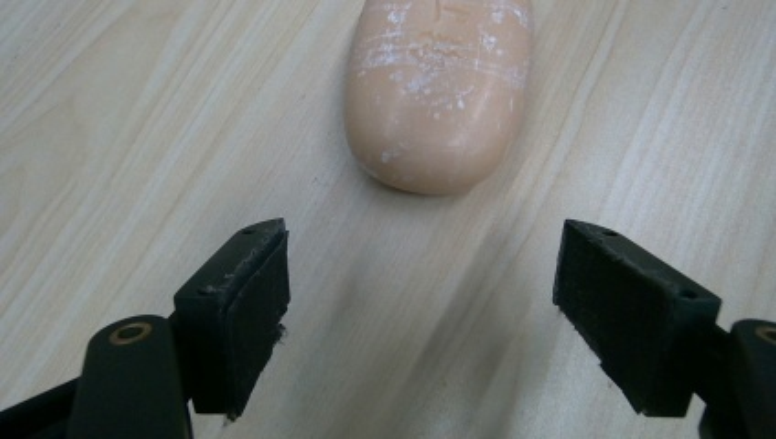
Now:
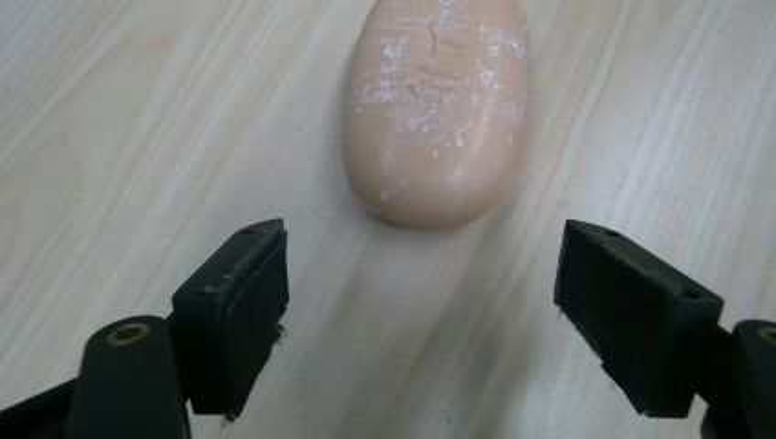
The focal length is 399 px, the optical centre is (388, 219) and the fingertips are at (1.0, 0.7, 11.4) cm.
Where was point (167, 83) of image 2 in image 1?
[173, 51]
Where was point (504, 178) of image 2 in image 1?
[504, 143]
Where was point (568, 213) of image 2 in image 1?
[568, 184]
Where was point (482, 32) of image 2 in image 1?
out of view
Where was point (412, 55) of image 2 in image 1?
[416, 21]
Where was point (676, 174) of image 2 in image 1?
[677, 148]
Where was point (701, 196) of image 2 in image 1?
[702, 169]
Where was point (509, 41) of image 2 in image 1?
[512, 8]
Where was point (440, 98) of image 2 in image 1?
[443, 61]
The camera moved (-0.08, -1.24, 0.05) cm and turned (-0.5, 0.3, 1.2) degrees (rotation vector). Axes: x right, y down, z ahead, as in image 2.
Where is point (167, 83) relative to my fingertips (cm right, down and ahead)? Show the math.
Same point in image 1: (173, 51)
Lens distortion: small
With the camera's turn undone = (173, 51) rotated by (0.5, -0.3, -1.2) degrees = (166, 51)
Parallax in y = 51 − 83 = -32 px
Pixels from centre = 51 − 219 = -168 px
Depth = (focal length × move down − pixels from centre × move ahead) / parallax = (399 × (-1.24) − (-168) × 0.05) / (-32) = (-494.76 − (-8.4)) / (-32) = -486.36 / (-32) = 15.2 cm
Right of the camera = (x − centre x) × depth / focal length = (167 − 388) × 15.2 / 399 = -8.4 cm
Down from the camera = (y − centre y) × depth / focal length = (83 − 219) × 15.2 / 399 = -5.2 cm
From the fingertips = (right, down, depth) − fingertips = (-8.4, -5.2, 15.2) − (1.0, 0.7, 11.4) = (-9.4, -5.9, 3.8) cm
If I closed now, would that point be between the fingertips? no
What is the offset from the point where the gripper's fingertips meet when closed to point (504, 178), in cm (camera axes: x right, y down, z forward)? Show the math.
Same point in image 1: (504, 143)
Lens distortion: small
With the camera's turn undone = (504, 143) rotated by (0.5, -0.3, -1.2) degrees = (500, 137)
Parallax in y = 137 − 178 = -41 px
Pixels from centre = 137 − 219 = -82 px
Depth = (focal length × move down − pixels from centre × move ahead) / parallax = (399 × (-1.24) − (-82) × 0.05) / (-41) = (-494.76 − (-4.1)) / (-41) = -490.66 / (-41) = 12.0 cm
Right of the camera = (x − centre x) × depth / focal length = (504 − 388) × 12.0 / 399 = 3.5 cm
Down from the camera = (y − centre y) × depth / focal length = (178 − 219) × 12.0 / 399 = -1.2 cm
From the fingertips = (right, down, depth) − fingertips = (3.5, -1.2, 12.0) − (1.0, 0.7, 11.4) = (2.5, -1.9, 0.6) cm
If I closed now, would that point be between the fingertips? maybe
